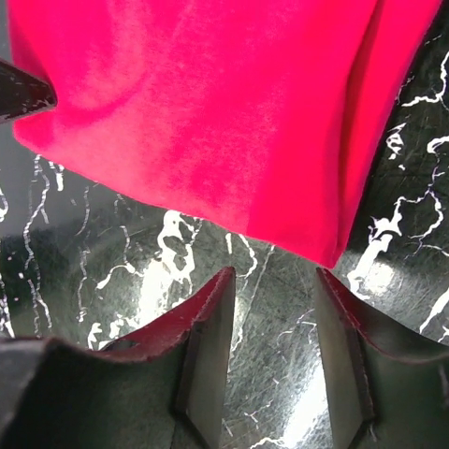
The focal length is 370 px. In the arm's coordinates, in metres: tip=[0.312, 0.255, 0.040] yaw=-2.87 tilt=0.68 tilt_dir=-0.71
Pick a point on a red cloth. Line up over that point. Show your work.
Red cloth: pixel (235, 114)
Going straight down, the gripper lands at: (298, 252)
Gap right in the image ≈ -0.020 m
Gap up in the image ≈ 0.063 m
Image right, in the arm's axes = (cos(yaw), sin(yaw)) = (cos(-2.87), sin(-2.87)) = (-0.963, -0.268)
Image up, in the arm's axes = (-sin(yaw), cos(yaw)) = (0.268, -0.963)
Move = gap right × image right + gap up × image up = -0.020 × (-0.963, -0.268) + 0.063 × (0.268, -0.963) = (0.036, -0.055) m
Target = tip + move = (0.312, 0.255) + (0.036, -0.055) = (0.348, 0.200) m
Distance to move = √(0.036² + (-0.055)²) = 0.066 m
Lined up before moving (within 0.02 m)? 0.066 ≥ 0.02, so no
